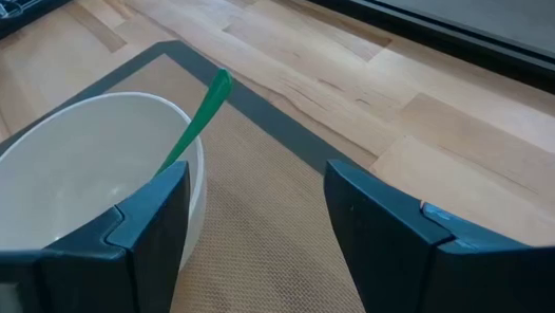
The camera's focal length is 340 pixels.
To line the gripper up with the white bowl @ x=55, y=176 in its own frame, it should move 13.7 cm to the left and 6.8 cm down.
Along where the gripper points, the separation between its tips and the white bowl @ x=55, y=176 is 11.7 cm.
